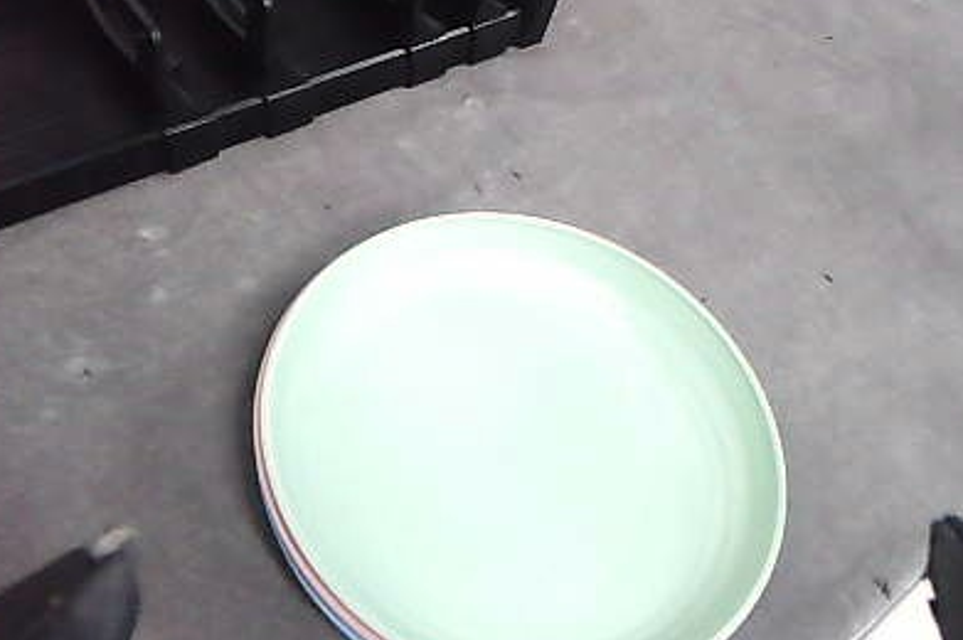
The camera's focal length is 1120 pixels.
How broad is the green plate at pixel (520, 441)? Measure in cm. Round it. That'd be about 20 cm.
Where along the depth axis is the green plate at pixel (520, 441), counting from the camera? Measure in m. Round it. The depth is 0.45 m.
